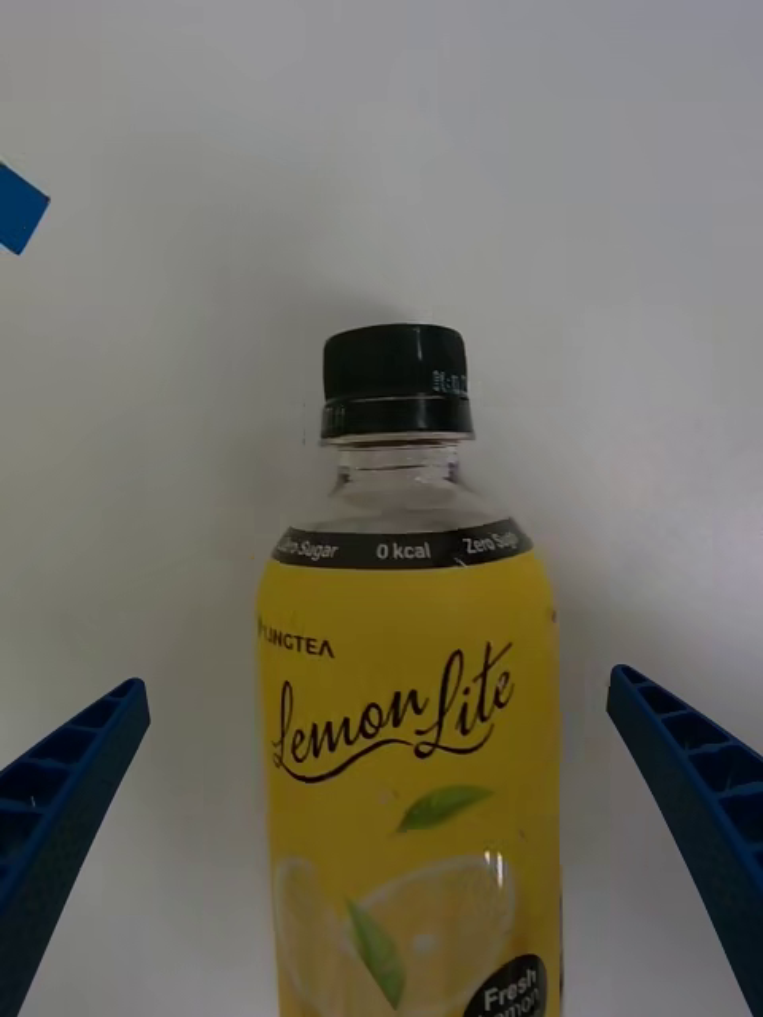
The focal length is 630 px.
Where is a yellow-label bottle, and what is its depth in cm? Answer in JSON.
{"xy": [406, 747], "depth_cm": 10.7}
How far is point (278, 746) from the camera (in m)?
0.12
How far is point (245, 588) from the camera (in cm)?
17.8
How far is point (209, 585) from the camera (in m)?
0.18
